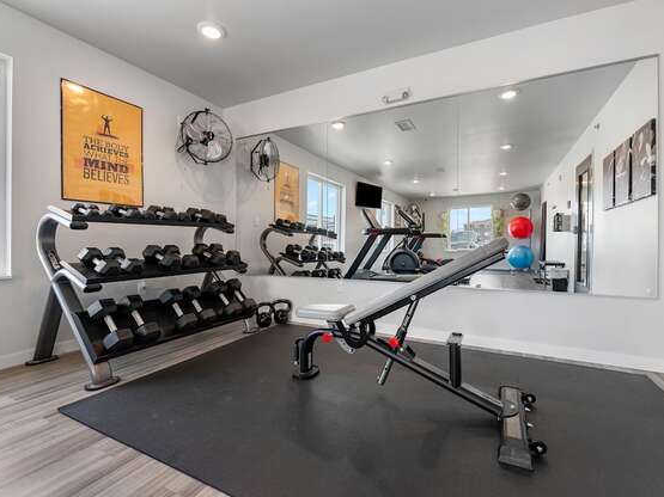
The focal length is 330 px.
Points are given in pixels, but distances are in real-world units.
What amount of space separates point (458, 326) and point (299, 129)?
9.37 ft

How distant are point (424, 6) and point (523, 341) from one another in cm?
287

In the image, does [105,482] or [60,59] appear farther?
[60,59]

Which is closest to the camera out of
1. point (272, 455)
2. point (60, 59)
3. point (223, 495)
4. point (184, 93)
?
point (223, 495)

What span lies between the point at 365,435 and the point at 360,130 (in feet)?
10.1

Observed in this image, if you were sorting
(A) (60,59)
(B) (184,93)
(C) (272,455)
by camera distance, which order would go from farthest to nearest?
(B) (184,93)
(A) (60,59)
(C) (272,455)

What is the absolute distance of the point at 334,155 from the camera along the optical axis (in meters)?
3.93

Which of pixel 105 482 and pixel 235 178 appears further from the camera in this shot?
pixel 235 178

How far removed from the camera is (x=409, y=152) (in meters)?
3.63

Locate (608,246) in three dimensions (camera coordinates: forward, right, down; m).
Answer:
(2.56, 2.24, -0.02)

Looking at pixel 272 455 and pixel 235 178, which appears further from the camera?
pixel 235 178

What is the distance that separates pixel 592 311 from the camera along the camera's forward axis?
2520mm

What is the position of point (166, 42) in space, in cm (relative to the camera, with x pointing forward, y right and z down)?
(307, -150, -189)

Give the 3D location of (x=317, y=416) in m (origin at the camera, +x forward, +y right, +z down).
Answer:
(1.82, -0.07, 0.93)

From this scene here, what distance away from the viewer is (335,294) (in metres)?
3.78

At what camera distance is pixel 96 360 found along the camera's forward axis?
7.31 ft

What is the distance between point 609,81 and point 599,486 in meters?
2.84

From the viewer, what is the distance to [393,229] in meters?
3.64

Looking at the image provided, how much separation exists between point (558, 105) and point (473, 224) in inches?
48.5

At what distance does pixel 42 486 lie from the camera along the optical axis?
133 cm

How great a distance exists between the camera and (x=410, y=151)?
361cm

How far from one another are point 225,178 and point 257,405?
10.7ft

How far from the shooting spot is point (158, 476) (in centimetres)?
138
